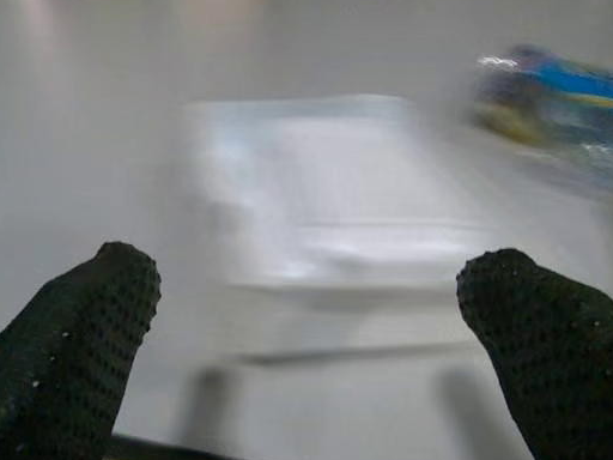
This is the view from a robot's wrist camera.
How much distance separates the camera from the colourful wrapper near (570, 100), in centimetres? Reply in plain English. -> From where the picture was taken, the colourful wrapper near (570, 100) is about 27.2 centimetres away.
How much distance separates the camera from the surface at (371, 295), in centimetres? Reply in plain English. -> From where the picture was taken, the surface at (371, 295) is about 15.2 centimetres away.
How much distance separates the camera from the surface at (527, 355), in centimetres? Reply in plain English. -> From where the picture was taken, the surface at (527, 355) is about 8.2 centimetres away.
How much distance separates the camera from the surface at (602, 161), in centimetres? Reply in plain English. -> From where the picture was taken, the surface at (602, 161) is about 26.2 centimetres away.
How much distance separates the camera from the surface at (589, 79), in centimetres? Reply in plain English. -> From where the picture was taken, the surface at (589, 79) is about 27.6 centimetres away.
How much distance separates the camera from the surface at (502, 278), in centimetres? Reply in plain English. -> From where the picture was taken, the surface at (502, 278) is about 9.0 centimetres away.
